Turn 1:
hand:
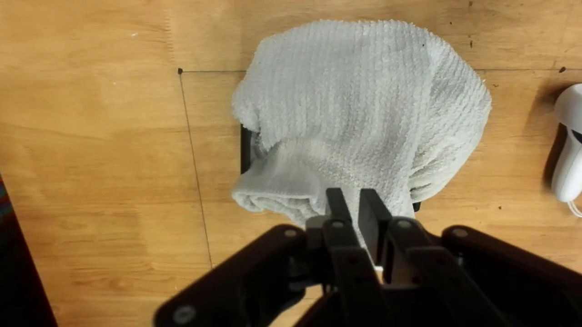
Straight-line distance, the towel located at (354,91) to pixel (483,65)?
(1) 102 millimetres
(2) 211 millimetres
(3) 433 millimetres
(2) 211 millimetres
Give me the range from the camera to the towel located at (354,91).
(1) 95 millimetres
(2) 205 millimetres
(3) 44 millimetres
(2) 205 millimetres
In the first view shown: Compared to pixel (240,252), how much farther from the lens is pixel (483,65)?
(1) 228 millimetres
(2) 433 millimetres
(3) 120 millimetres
(1) 228 millimetres
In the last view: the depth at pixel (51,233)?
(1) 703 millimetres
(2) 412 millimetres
(2) 412 millimetres
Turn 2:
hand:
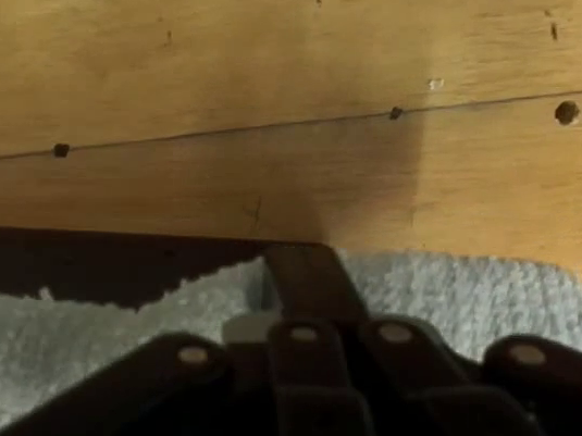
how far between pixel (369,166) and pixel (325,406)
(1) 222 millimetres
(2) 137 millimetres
(1) 222 millimetres
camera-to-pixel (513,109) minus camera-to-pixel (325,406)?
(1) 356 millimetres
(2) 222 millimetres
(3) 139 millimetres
(2) 222 millimetres
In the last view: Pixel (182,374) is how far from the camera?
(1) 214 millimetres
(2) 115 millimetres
(2) 115 millimetres
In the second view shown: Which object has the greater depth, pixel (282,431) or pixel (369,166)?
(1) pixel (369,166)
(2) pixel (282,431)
(1) pixel (369,166)
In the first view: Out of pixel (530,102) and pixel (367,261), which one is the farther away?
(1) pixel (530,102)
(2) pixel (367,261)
(1) pixel (530,102)
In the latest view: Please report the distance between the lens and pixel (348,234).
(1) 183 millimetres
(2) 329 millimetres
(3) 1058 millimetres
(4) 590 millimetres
(2) 329 millimetres
